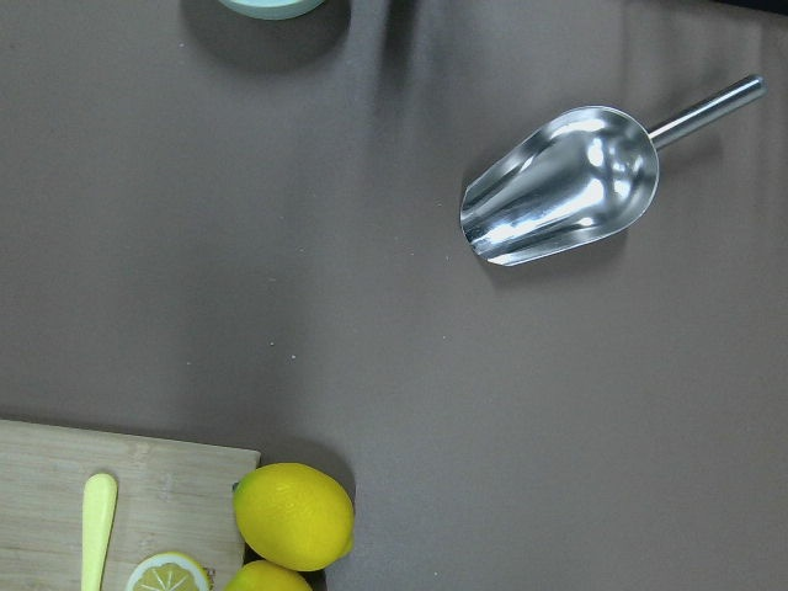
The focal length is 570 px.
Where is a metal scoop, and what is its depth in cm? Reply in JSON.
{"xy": [579, 181], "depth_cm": 43.2}
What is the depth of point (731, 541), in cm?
44.9
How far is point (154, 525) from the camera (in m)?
0.412
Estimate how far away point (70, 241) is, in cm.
43.5
